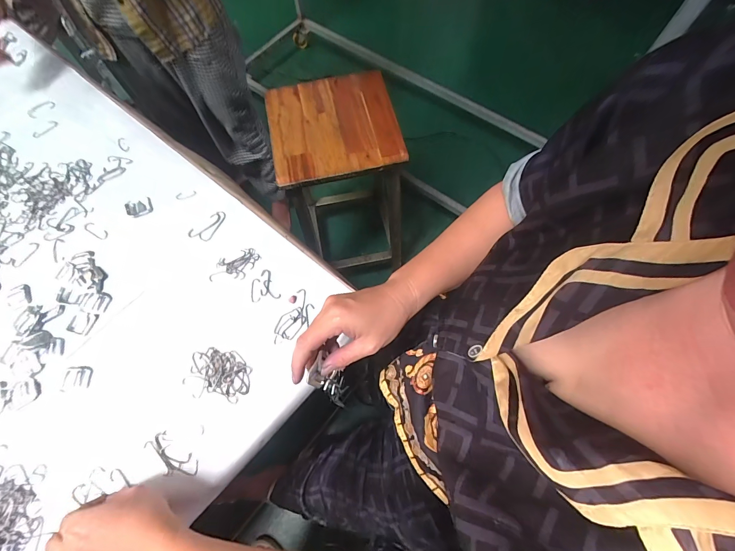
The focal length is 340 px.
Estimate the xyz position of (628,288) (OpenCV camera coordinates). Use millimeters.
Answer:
(137, 7, 180)

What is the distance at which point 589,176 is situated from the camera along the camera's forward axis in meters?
0.21

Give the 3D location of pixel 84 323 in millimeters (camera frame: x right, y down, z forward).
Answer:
(-378, 63, 457)

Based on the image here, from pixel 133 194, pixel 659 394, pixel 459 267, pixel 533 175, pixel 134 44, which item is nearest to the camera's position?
pixel 659 394

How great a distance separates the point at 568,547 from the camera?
17.7 cm

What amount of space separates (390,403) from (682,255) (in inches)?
12.79

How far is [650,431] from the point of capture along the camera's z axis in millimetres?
179

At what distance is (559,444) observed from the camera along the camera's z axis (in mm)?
190

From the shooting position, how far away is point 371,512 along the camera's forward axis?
1.622ft

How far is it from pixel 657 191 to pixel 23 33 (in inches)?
42.93

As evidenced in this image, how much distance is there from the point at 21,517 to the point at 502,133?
5.626 feet

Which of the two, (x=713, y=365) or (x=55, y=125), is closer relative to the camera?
(x=713, y=365)

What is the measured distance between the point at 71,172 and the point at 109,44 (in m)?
0.40

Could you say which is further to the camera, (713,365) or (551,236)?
(551,236)

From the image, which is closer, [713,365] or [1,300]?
[713,365]

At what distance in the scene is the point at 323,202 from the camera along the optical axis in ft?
4.28

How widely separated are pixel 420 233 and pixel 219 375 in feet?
3.42

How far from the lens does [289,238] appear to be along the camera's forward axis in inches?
19.43

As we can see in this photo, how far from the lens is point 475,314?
0.971 feet

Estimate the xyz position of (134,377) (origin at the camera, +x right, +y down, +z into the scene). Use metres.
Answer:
(-0.293, 0.129, 0.431)

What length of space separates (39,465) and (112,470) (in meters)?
0.09

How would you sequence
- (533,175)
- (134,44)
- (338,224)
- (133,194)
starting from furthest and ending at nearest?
(338,224)
(134,44)
(133,194)
(533,175)

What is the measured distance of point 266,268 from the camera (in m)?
0.48
